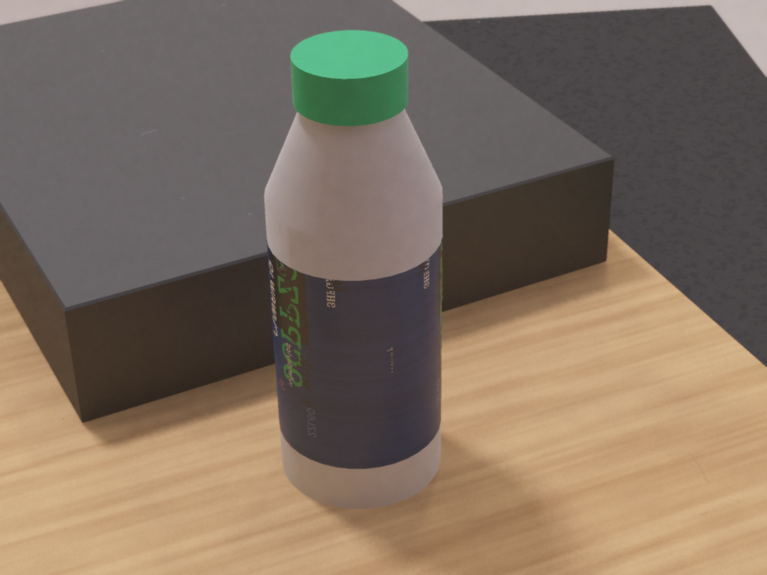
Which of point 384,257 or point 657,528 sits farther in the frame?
point 657,528

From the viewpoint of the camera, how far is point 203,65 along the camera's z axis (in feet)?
1.923

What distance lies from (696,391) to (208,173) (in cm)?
17.9

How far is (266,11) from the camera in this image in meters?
0.631

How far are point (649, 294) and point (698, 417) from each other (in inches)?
2.76

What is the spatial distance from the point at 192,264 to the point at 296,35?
0.178 metres

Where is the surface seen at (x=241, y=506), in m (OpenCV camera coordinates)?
(-0.041, 0.064, 0.432)

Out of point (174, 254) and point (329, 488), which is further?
point (174, 254)

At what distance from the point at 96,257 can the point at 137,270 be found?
0.016m

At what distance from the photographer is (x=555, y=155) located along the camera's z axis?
519mm

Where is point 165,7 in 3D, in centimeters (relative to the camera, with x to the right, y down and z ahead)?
(-9.3, -12.0, 63.7)

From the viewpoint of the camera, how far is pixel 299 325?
0.402 m

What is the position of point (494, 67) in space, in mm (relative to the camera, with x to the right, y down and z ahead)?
(51, -102, 686)

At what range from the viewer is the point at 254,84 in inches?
22.48

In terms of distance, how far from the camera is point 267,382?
48.3 cm

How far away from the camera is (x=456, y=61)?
0.586 m

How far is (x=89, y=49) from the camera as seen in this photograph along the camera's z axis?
0.601 metres

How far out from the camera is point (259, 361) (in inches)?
19.17

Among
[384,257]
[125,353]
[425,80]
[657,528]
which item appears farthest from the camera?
[425,80]

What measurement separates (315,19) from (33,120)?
0.135 meters

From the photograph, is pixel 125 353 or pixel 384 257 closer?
pixel 384 257

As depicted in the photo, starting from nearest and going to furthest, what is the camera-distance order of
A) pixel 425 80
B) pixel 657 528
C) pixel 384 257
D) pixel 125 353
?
1. pixel 384 257
2. pixel 657 528
3. pixel 125 353
4. pixel 425 80

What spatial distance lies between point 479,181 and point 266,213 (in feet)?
0.409
